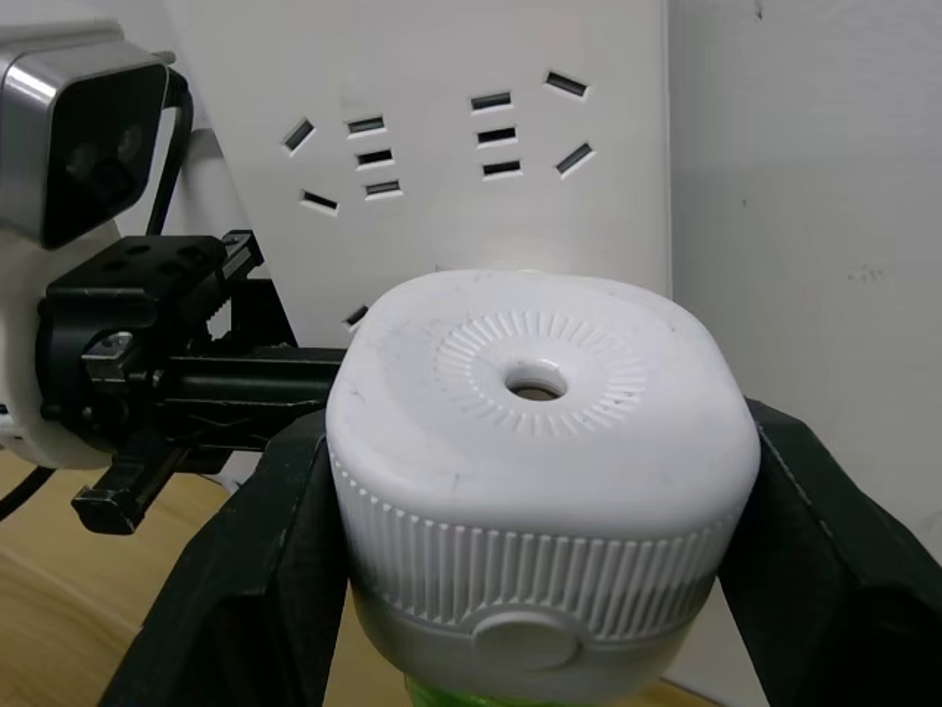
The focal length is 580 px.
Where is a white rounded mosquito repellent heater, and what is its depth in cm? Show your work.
Location: (540, 435)
Endpoints: (334, 471), (745, 501)
Size in pixels = sqrt((745 - 334)^2 + (501 - 471)^2) = 412 px
Physical size: about 4.9 cm
Depth = focal length * physical size / size in pixels = 580 * 4.9 / 412 = 6.9 cm
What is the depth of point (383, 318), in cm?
8.9
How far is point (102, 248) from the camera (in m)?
0.148
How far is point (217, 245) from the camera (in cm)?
15.3
